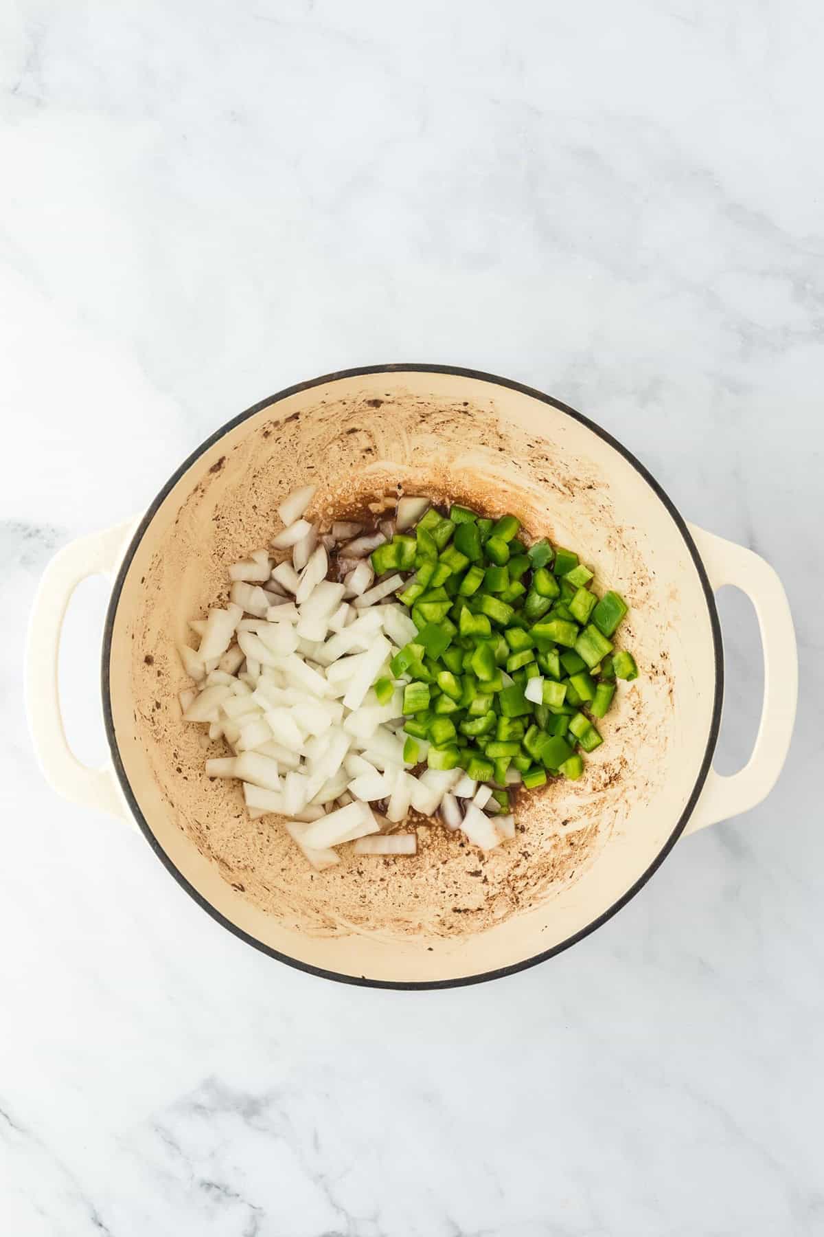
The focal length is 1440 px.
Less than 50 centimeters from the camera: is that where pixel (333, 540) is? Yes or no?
No.
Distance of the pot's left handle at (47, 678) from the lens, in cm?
60.6
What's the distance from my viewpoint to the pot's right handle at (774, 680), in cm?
62.2
